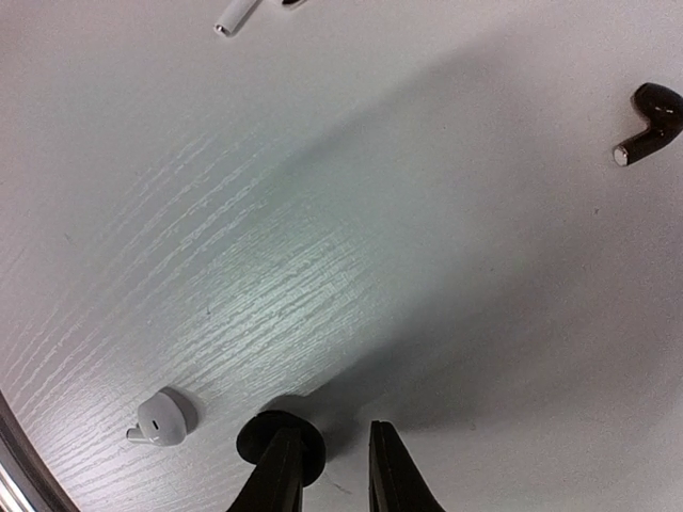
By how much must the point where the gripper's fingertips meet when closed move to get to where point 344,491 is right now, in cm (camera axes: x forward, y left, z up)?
(0.9, -0.4, -2.4)

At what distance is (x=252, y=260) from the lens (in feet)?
0.32

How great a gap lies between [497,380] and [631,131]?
0.08 meters

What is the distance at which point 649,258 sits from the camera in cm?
8.1

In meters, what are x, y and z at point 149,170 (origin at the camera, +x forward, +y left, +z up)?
(0.099, 0.056, 0.026)

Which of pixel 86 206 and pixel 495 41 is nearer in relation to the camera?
pixel 495 41

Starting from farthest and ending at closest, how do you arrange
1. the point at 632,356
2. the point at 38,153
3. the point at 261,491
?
the point at 38,153 → the point at 632,356 → the point at 261,491

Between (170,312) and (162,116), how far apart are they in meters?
0.06

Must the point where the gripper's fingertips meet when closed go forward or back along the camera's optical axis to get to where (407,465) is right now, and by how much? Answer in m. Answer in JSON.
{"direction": "back", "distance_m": 0.023}

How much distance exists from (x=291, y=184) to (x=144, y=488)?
13.3 cm

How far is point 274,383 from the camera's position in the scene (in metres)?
0.10

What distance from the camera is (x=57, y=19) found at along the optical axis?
0.10 m

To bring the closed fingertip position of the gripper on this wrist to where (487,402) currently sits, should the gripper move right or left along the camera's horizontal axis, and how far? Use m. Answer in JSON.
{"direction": "right", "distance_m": 0.044}

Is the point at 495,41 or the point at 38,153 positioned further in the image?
the point at 38,153

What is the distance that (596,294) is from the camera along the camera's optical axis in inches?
3.36

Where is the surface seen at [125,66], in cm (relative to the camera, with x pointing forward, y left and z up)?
(9.7, 6.9, 6.3)

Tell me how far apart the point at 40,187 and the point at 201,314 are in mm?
85

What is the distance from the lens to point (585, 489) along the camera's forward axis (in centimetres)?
9.1

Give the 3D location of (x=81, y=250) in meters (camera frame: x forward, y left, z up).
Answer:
(0.106, 0.087, 0.002)

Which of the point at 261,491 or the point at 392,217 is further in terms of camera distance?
the point at 392,217

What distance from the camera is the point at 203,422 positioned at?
0.11 meters

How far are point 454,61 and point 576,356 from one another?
90mm

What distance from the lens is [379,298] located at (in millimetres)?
94

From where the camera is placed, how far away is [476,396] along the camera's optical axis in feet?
0.30

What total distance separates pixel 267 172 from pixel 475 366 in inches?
3.02

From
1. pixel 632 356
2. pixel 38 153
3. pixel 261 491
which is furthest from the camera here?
pixel 38 153

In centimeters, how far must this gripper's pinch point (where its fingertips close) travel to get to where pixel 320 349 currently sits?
2.7
